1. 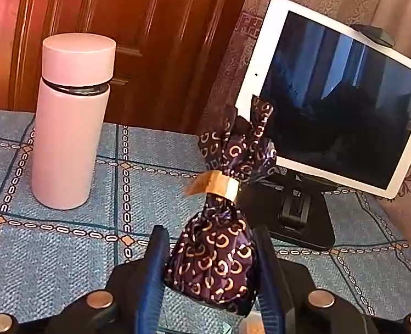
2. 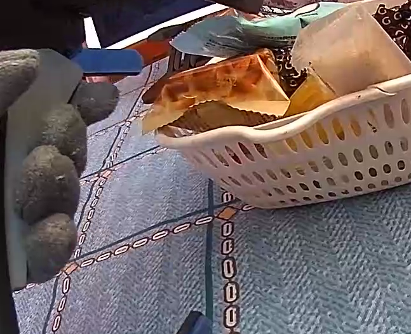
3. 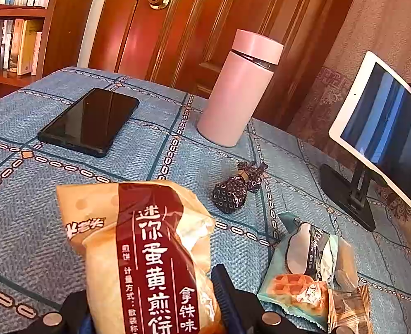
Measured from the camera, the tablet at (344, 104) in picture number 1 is 13.2 inches away.
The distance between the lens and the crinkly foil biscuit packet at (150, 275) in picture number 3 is 3.2 inches.
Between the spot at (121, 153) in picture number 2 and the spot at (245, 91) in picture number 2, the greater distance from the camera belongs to the spot at (121, 153) in picture number 2.
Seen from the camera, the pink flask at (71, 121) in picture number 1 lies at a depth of 10.4 inches.
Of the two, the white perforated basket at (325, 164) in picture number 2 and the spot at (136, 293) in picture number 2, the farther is the spot at (136, 293) in picture number 2.
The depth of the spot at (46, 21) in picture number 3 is 22.2 inches.
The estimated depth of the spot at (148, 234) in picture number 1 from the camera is 12.8 inches.
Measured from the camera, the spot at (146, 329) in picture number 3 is 2.8 inches away.
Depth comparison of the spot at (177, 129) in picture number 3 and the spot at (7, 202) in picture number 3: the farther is the spot at (177, 129) in picture number 3.
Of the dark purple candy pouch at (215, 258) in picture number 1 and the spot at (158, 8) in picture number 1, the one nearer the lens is the dark purple candy pouch at (215, 258) in picture number 1.
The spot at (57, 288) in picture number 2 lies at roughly 10.1 inches from the camera.
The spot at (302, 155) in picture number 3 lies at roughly 19.2 inches from the camera.
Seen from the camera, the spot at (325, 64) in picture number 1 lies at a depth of 12.6 inches.
